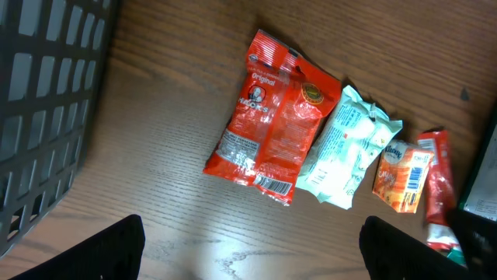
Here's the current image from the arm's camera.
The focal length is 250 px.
Prompt: Please find the distance between the red snack bag at 290,92 and the gripper's fingertips.
a) 0.371 m b) 0.187 m
Response: b

Prompt: Is the tool tip left of the small orange box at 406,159?
a) Yes b) No
Response: a

Prompt: how far do I still have to push forward to be even with the small orange box
a) 0.164 m b) 0.279 m c) 0.474 m d) 0.097 m
Response: a

